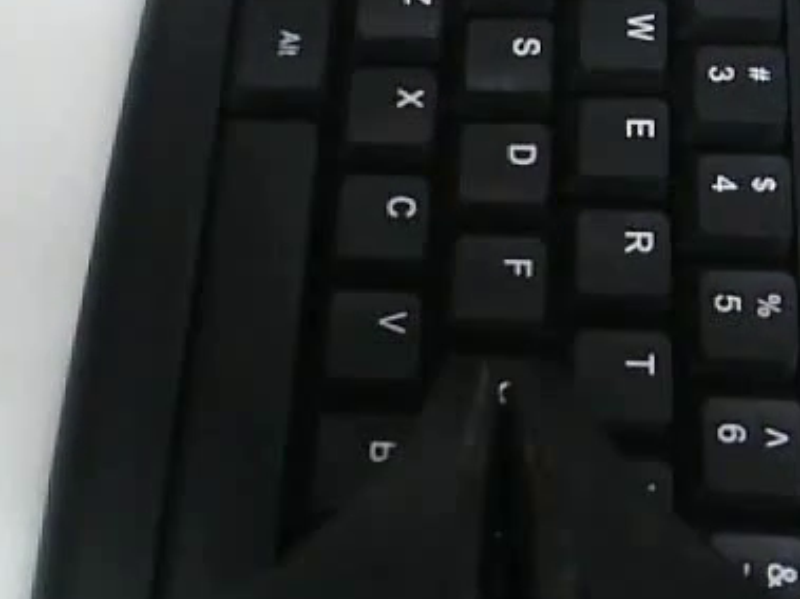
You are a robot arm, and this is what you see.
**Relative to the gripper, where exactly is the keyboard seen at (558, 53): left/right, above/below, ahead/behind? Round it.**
1 centimeter to the right, 4 centimeters up and 7 centimeters forward to reach the keyboard.

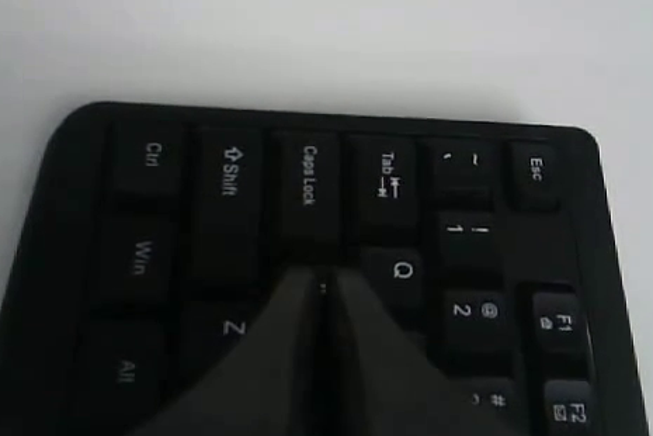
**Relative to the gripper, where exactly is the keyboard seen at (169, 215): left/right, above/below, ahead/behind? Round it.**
3 centimeters to the left, 1 centimeter up and 4 centimeters forward to reach the keyboard.

